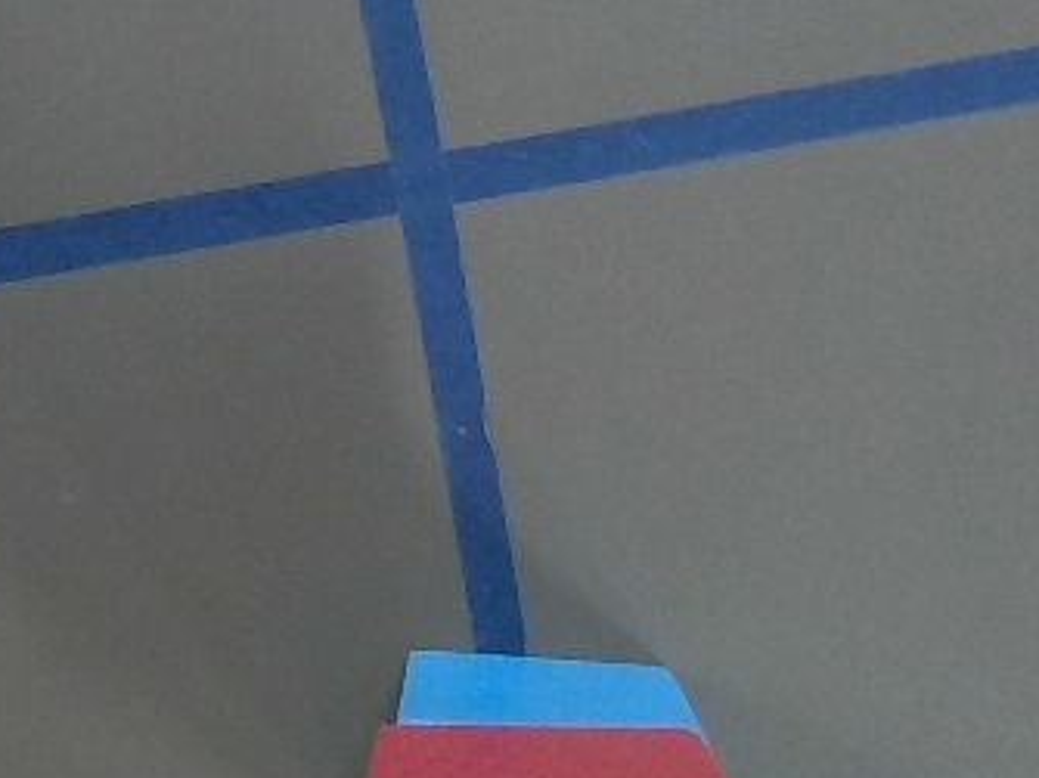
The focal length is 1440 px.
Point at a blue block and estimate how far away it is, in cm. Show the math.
Location: (451, 683)
Endpoints: (405, 687), (684, 696)
Span in the image = sqrt((684 - 405)^2 + (696 - 687)^2) = 279 px
Physical span: about 5.0 cm
Distance = focal length * physical span / span in the image = 1440 * 5.0 / 279 = 25.8 cm
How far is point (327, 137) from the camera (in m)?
0.267
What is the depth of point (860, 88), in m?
0.267
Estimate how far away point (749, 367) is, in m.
0.272
